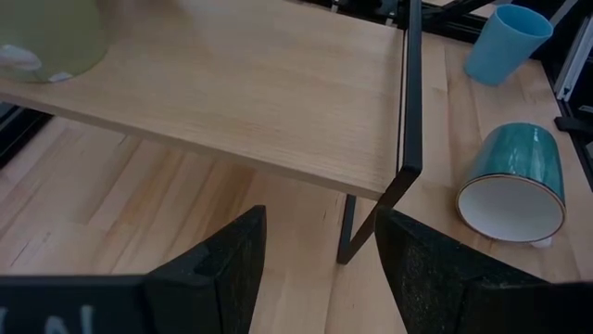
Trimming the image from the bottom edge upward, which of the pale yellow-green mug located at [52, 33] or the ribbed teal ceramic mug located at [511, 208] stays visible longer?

The pale yellow-green mug

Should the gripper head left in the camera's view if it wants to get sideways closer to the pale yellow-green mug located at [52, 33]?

Yes

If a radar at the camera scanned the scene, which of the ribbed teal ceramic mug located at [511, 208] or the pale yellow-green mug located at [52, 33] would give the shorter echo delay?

The pale yellow-green mug

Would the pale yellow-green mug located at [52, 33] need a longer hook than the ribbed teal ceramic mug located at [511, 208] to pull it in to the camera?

No

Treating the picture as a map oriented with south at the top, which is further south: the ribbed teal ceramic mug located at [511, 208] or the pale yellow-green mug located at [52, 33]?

The pale yellow-green mug

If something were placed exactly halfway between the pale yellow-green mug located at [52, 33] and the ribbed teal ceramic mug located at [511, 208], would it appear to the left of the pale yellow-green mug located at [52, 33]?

No

